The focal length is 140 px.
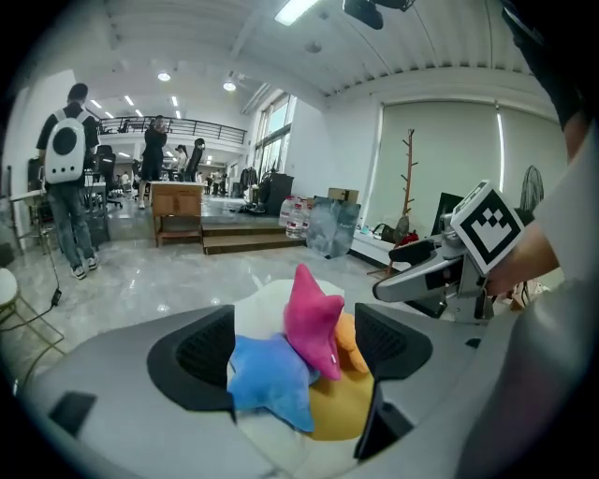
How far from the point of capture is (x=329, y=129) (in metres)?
2.410

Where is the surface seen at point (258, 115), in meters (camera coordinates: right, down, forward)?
(-2.014, -6.121, 5.793)

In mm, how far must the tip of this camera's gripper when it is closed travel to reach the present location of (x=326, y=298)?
292

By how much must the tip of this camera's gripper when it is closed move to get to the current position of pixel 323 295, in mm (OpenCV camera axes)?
(67, 126, 293)

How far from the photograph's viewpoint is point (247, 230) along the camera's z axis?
6.733 feet

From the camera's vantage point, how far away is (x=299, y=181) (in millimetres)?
3257

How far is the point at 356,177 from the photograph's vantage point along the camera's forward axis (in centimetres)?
209.1

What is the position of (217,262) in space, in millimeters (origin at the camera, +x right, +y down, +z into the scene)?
(-859, 287, 1375)

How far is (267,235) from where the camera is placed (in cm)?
220.6

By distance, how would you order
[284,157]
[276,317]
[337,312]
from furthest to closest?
[284,157], [276,317], [337,312]

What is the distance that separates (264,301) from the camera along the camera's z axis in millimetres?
625

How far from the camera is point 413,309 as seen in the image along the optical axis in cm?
103.3

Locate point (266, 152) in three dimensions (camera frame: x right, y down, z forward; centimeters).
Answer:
(-136.5, -351.9, 545.2)

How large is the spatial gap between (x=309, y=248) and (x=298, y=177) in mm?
1950

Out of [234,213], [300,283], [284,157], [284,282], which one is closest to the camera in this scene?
[300,283]

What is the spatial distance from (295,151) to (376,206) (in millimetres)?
2550

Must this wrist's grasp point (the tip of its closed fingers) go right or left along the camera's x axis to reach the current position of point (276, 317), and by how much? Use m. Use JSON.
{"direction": "left", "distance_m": 0.107}

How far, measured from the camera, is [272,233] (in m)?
2.320

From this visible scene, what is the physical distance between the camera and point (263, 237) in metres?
2.099

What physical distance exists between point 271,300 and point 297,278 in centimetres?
25.4

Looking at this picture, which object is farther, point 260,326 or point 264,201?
point 264,201

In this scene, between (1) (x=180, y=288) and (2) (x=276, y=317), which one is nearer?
(2) (x=276, y=317)

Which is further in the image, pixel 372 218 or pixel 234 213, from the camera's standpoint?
pixel 234 213

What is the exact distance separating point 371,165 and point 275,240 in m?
1.863

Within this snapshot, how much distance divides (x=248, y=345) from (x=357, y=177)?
7.874 ft

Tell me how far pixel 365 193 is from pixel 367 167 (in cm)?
39.5

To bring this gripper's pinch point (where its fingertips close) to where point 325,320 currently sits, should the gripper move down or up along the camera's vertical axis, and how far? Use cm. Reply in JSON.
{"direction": "down", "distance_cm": 17.3}
